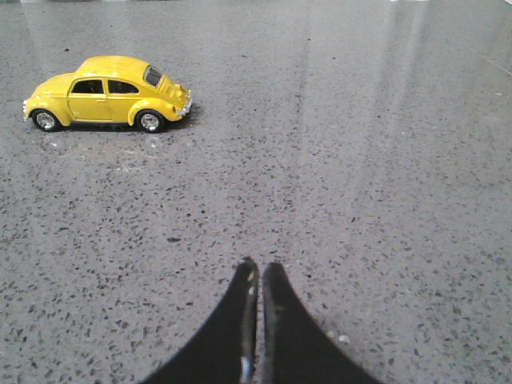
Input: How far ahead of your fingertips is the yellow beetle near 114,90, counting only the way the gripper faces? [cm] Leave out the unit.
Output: 16.4
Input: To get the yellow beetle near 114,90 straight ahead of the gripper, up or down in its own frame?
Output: up
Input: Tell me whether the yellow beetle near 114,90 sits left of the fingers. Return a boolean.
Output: true
